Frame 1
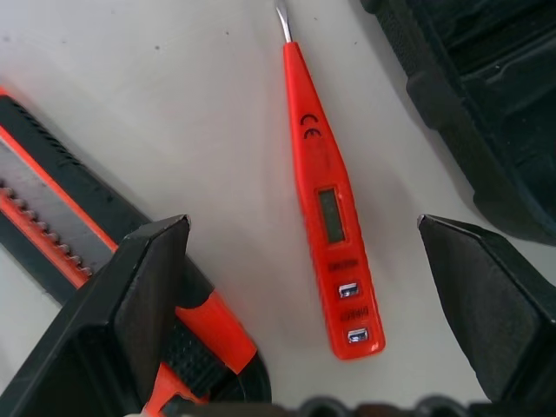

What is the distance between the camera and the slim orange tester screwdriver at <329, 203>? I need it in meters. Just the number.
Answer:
0.11
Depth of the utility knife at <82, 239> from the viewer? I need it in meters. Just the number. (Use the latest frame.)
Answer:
0.11
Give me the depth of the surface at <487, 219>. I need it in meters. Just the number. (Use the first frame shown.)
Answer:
0.12
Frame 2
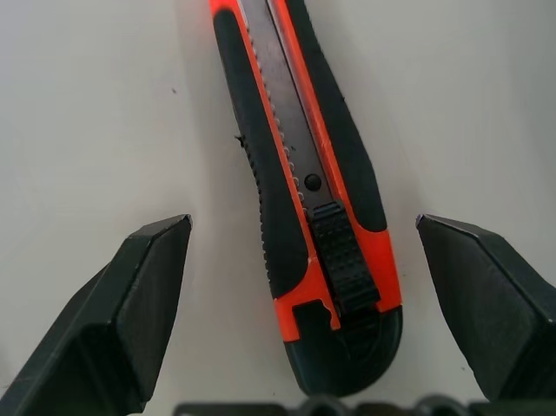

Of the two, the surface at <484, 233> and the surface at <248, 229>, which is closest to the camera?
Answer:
surface at <484, 233>
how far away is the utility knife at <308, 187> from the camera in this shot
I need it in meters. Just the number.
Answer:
0.10
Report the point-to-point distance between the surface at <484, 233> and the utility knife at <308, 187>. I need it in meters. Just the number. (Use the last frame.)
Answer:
0.05
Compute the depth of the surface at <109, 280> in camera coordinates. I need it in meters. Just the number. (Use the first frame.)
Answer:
0.07
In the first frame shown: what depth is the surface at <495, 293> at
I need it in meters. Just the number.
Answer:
0.07
